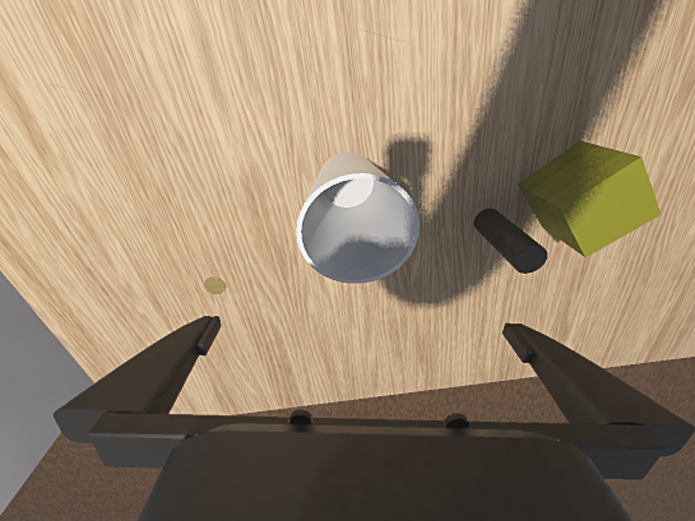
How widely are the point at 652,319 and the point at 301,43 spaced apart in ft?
1.717

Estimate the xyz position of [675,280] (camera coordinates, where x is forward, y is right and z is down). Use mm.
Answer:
(382, 387, 23)

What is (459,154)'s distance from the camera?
282mm

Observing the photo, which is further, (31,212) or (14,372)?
(14,372)

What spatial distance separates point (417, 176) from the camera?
0.291m

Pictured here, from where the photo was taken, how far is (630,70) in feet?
0.838

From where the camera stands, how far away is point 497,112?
0.265m

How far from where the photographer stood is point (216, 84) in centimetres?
23.7

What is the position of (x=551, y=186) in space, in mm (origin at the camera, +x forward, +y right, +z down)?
(271, 176, -65)

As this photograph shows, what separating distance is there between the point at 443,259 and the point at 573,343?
0.794 ft

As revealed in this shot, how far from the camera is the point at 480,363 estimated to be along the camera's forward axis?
44.0 cm

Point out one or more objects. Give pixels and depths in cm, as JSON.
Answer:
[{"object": "cup", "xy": [356, 222], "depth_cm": 27.5}, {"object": "cylinder", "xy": [510, 241], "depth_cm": 26.4}, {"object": "coin", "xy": [214, 285], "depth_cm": 33.9}, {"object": "block", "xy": [591, 196], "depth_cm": 24.6}]

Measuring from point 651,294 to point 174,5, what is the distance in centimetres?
57.3

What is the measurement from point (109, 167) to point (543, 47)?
15.01 inches

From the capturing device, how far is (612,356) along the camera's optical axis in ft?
1.473

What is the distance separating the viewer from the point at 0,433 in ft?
1.342
